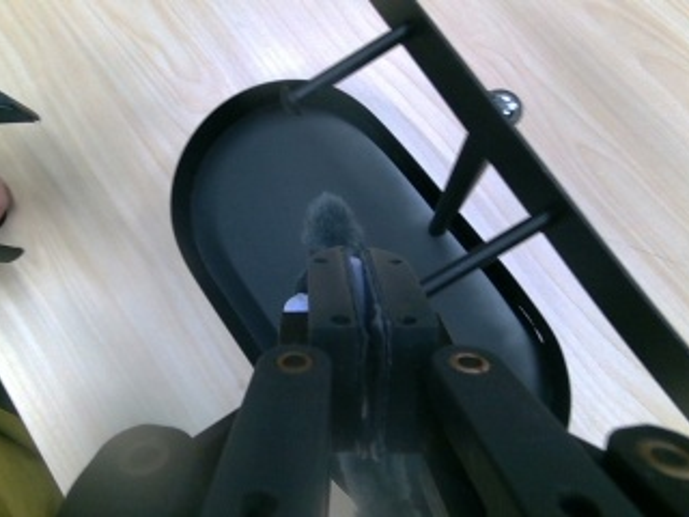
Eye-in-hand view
Give me the depth of the point at (619, 378).
Answer:
Around 28.8 centimeters.
If I'm looking through this camera, how far away is the bar located at (528, 162)?
Answer:
Around 11.5 centimeters.
Tell me how far it is between the bar located at (528, 162) and the tray located at (227, 216).
Answer:
Around 24.3 centimeters.
What's the distance to the point at (687, 35) from the camera position?
Answer:
Around 30.7 centimeters.
Please verify whether the lens is less than 80 centimeters from the tray located at (227, 216). Return a boolean.
Answer:
True
Looking at this photo, what's the depth of the point at (321, 37)?
Answer:
Around 33.2 centimeters.
Let me know the depth of the point at (33, 89).
Answer:
Around 35.2 centimeters.
Please verify whether the lens is less than 20 centimeters from the point at (237, 42). Return a boolean.
Answer:
False
